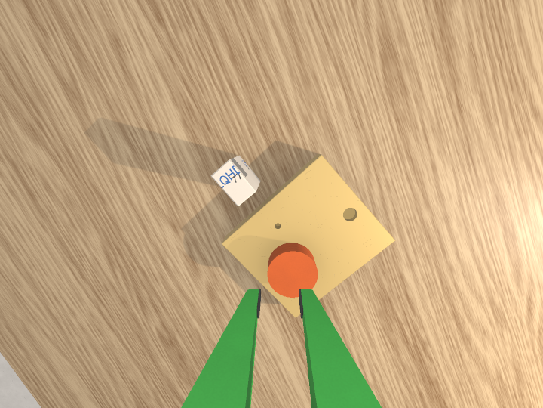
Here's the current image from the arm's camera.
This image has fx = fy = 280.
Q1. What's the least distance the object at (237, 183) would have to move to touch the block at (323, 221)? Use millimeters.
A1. roughly 17 millimetres

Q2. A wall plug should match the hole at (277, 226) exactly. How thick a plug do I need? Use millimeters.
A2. roughly 5 millimetres

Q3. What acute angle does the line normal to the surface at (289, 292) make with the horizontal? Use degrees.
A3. roughly 90 deg

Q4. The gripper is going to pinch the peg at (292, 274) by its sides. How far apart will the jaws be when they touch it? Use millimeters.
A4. roughly 42 millimetres

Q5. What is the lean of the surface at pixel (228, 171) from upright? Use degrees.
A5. roughly 90 deg

